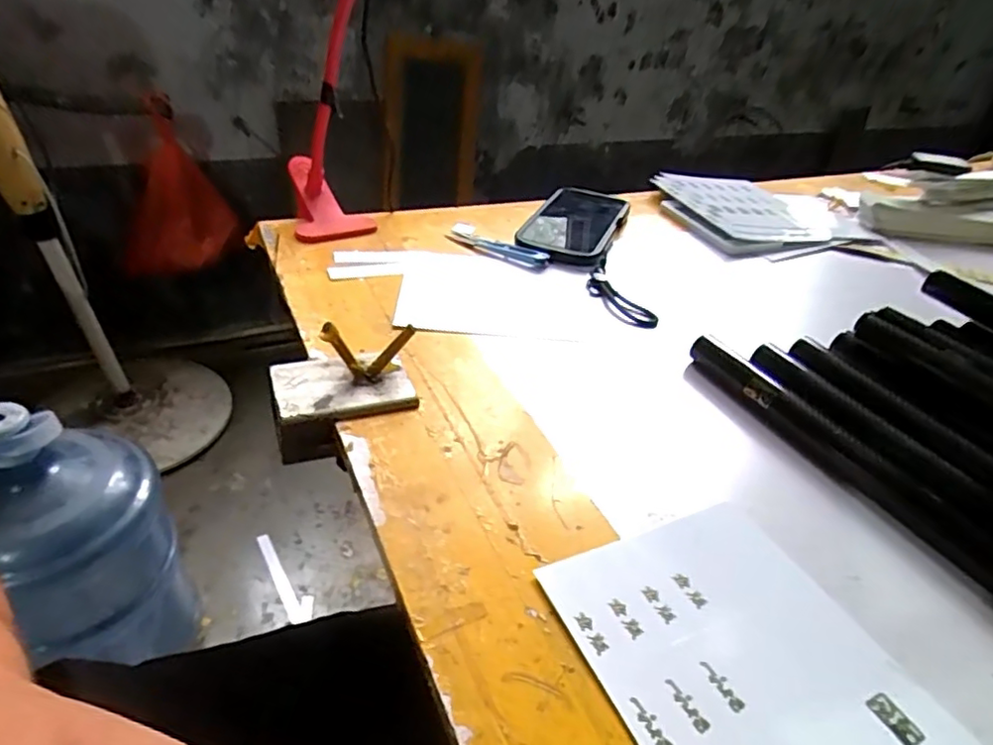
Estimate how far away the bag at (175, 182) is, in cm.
132.6
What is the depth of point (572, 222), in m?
0.606
